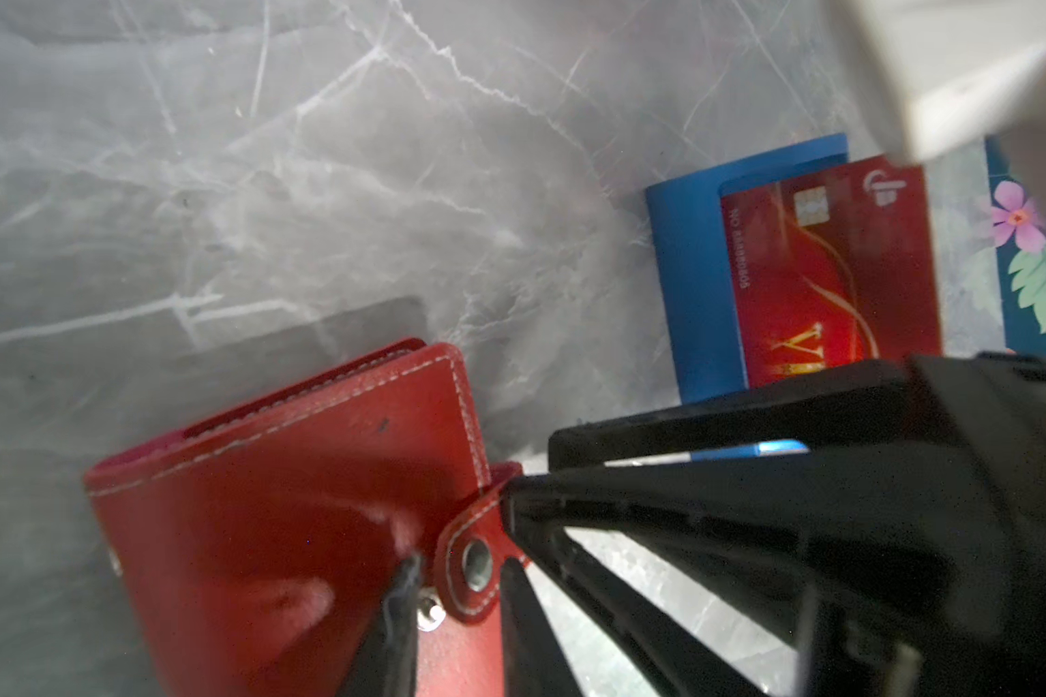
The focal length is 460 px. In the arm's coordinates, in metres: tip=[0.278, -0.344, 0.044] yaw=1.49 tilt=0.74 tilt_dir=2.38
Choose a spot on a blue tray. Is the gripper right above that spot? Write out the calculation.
Blue tray: at (690, 279)
Where the gripper would land: (453, 563)
Gap right in the image ~ 0.100 m
Gap up in the image ~ 0.070 m
Image right, in the arm's axes = (cos(yaw), sin(yaw)) = (cos(1.49), sin(1.49)) = (0.081, 0.997)
Image up, in the arm's axes = (-sin(yaw), cos(yaw)) = (-0.997, 0.081)
Move = gap right * image right + gap up * image up = 0.100 * (0.081, 0.997) + 0.070 * (-0.997, 0.081) = (-0.062, 0.105) m
New position = tip + move = (0.278, -0.344) + (-0.062, 0.105) = (0.216, -0.239) m
Distance to move = sqrt((-0.062)**2 + 0.105**2) = 0.122 m
Lined up (within 0.02 m)? 0.122 >= 0.02, so no
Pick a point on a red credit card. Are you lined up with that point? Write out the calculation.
Red credit card: at (824, 266)
Where the gripper would land: (453, 563)
Gap right in the image ~ 0.126 m
Gap up in the image ~ 0.071 m
Image right, in the arm's axes = (cos(yaw), sin(yaw)) = (cos(1.49), sin(1.49)) = (0.081, 0.997)
Image up, in the arm's axes = (-sin(yaw), cos(yaw)) = (-0.997, 0.081)
Move = gap right * image right + gap up * image up = 0.126 * (0.081, 0.997) + 0.071 * (-0.997, 0.081) = (-0.061, 0.131) m
New position = tip + move = (0.278, -0.344) + (-0.061, 0.131) = (0.217, -0.213) m
Distance to move = sqrt((-0.061)**2 + 0.131**2) = 0.145 m
Lined up (within 0.02 m)? 0.145 >= 0.02, so no
